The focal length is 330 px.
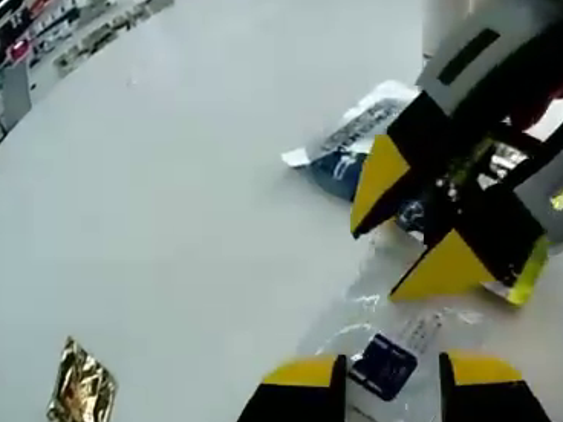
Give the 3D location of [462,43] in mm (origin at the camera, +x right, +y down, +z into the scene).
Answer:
(59, -60, 89)

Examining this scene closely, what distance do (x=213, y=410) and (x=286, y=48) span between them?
338 mm

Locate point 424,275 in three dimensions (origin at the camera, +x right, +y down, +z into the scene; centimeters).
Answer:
(5.1, 2.4, 10.8)

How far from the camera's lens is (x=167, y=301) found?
16.7 cm

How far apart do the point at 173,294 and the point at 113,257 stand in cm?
6.7

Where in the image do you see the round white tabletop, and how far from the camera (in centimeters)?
(169,193), 22.2 centimeters

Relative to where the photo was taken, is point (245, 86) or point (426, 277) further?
point (245, 86)

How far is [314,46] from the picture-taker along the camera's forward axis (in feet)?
1.04

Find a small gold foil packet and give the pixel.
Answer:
(80,401)

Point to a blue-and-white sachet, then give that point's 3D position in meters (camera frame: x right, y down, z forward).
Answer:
[351, 139], at (0.043, -0.046, 0.201)

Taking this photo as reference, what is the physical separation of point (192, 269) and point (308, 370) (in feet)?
0.33

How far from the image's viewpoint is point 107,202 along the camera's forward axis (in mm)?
242

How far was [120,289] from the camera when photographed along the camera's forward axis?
0.600ft

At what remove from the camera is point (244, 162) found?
0.22 m

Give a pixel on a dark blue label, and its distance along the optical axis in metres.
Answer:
(389, 361), 0.117 metres

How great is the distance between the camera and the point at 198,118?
0.28 m

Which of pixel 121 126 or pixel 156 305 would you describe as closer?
pixel 156 305

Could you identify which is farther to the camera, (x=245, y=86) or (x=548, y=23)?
(x=245, y=86)

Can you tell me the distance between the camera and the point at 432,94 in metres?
0.10

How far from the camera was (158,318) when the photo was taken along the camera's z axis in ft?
0.53

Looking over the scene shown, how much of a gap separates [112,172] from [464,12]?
12.08 inches
